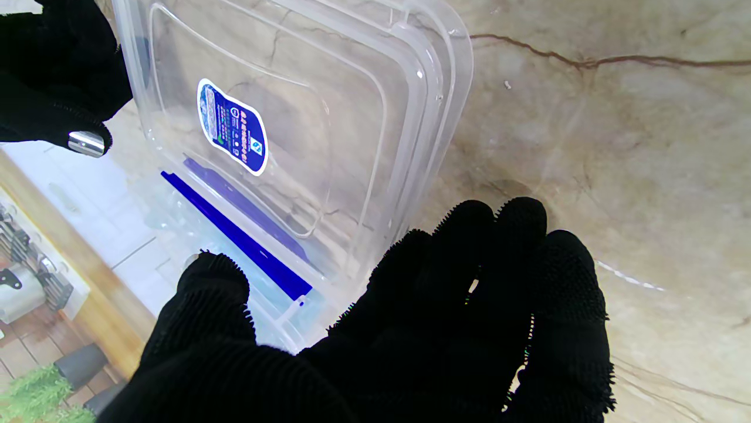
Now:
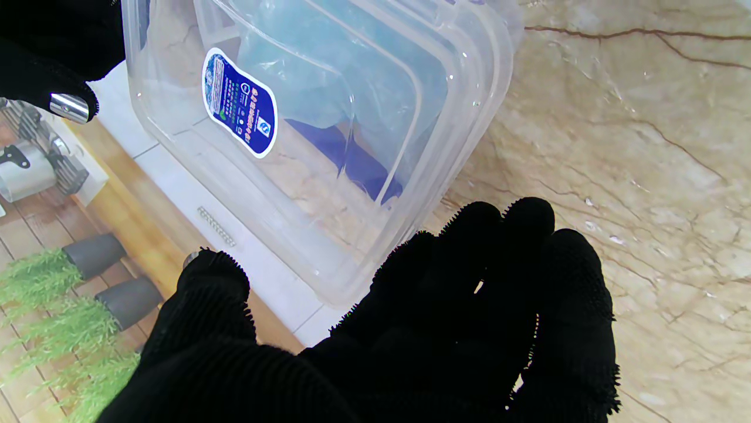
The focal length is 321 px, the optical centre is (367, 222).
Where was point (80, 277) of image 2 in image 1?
[70, 388]
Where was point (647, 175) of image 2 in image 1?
hidden
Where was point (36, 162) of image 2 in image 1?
[27, 282]
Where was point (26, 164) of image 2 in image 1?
[18, 285]
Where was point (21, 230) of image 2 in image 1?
[18, 350]
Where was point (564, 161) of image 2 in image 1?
hidden
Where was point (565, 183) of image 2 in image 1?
hidden
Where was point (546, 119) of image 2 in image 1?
hidden
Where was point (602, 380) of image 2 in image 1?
on the gripper
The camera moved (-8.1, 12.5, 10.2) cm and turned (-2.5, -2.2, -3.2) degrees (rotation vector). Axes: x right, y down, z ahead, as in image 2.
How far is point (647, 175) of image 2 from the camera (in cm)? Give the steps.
In image 1: hidden, so can't triangulate
Depth by eye ≈ 15.2 cm
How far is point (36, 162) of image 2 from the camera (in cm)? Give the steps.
In image 1: (27, 282)
Lens distortion: small
Corrected for the turn = (27, 282) rotated by (2.5, 2.2, 3.2) degrees = (52, 248)
Parallax in y = 248 − 162 = 86 px
Pixels from centre = 248 − 222 = 26 px
Depth = (focal length × move down − pixels from centre × move ahead) / parallax = (321 × 12.5 − 26 × 10.2) / 86 = (4012.5 − 265.2) / 86 = 3747.3 / 86 = 43.6 cm
